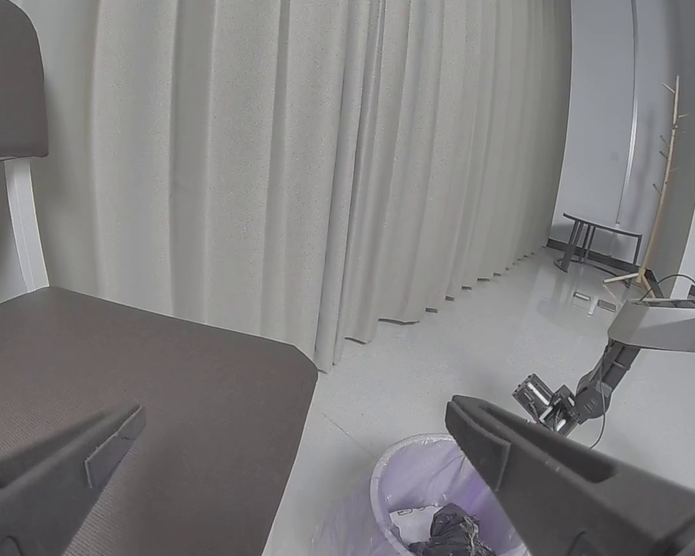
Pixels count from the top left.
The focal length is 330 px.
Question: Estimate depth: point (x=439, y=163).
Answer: 108.0 cm

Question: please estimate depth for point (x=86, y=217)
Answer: 44.0 cm

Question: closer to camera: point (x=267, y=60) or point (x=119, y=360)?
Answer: point (x=119, y=360)

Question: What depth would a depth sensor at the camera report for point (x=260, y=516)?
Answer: 15.5 cm

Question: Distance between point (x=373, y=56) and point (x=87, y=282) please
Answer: 79.8 cm

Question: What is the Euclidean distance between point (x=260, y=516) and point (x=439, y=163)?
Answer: 111.9 cm

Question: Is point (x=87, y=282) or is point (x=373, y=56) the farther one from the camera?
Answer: point (x=373, y=56)

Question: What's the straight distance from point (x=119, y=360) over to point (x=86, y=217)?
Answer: 36.5 cm

